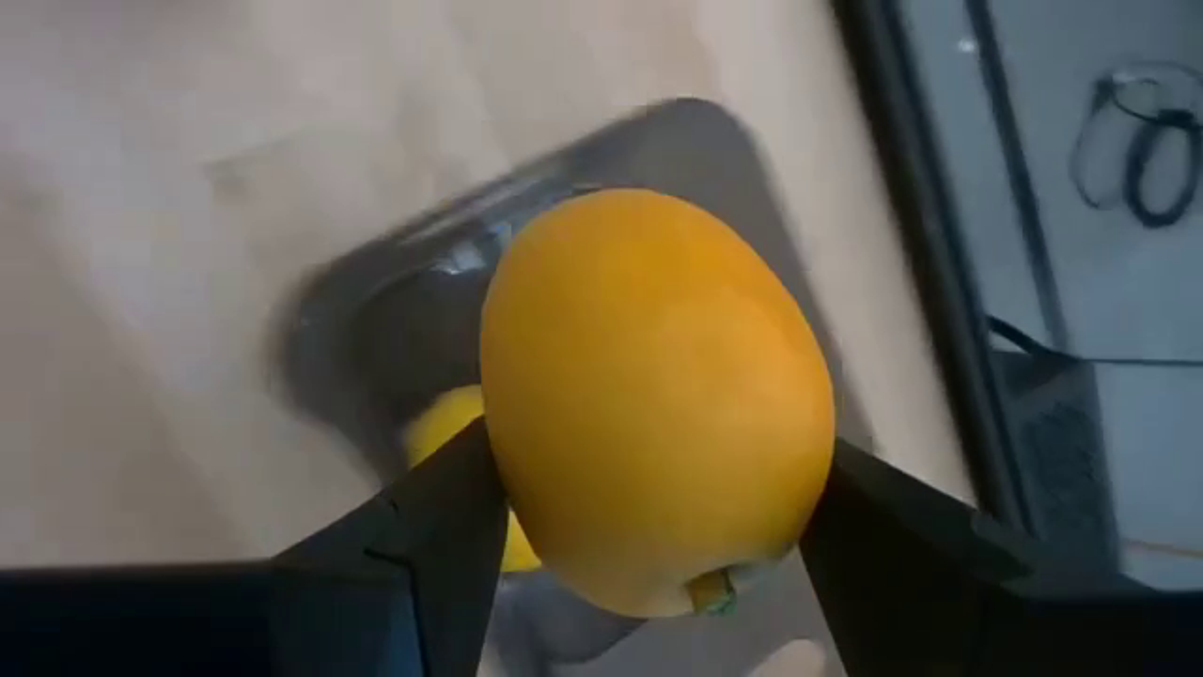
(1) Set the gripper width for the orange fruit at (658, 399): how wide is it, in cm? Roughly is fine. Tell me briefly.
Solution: The real width of the orange fruit at (658, 399) is roughly 5 cm.
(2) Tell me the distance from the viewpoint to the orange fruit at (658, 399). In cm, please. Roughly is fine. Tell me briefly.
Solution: In this image, the depth of the orange fruit at (658, 399) is roughly 8 cm.
